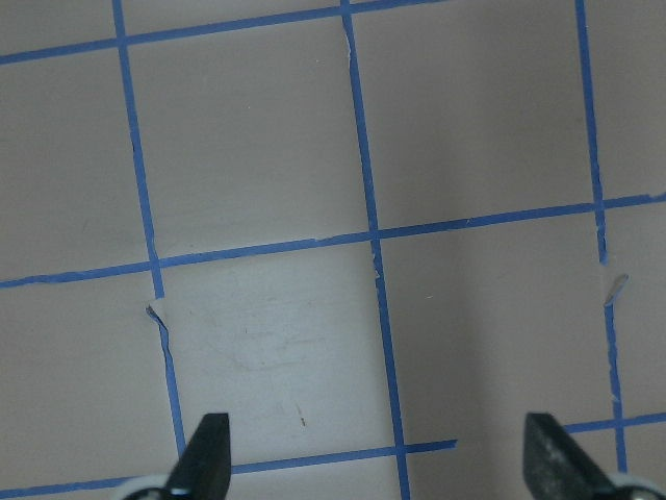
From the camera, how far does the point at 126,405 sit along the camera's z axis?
1.750 feet

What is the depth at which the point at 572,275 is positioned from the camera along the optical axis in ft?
1.700

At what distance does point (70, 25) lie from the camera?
20.05 inches

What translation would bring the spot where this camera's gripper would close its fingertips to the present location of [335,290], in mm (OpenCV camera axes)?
(-14, -14, 362)

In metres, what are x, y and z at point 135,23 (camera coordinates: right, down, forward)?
(-0.214, -0.239, 0.508)

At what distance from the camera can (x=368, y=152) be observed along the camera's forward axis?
0.512 m

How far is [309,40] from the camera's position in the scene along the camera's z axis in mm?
507

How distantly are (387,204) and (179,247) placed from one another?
23.0cm

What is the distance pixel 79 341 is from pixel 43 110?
252 millimetres

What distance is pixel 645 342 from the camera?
0.521 meters

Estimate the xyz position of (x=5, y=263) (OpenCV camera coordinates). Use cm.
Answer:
(-36.3, 1.5, 52.5)

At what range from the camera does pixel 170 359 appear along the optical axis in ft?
1.738

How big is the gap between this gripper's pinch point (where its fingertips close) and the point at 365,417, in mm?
391

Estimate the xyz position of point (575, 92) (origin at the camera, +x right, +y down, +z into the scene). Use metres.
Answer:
(0.251, -0.165, 0.506)

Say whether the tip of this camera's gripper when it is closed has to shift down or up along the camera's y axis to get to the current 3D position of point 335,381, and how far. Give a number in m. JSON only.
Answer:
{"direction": "down", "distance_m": 0.087}

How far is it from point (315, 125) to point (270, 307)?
0.663 feet

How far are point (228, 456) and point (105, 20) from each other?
52.0 cm

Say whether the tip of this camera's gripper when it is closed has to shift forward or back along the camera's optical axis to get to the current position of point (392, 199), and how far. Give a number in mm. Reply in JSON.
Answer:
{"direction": "forward", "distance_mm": 355}

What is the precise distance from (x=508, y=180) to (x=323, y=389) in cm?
30.1

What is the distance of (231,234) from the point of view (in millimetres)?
520

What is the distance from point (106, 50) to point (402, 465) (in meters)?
0.551

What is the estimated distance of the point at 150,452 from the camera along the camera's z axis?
536 millimetres
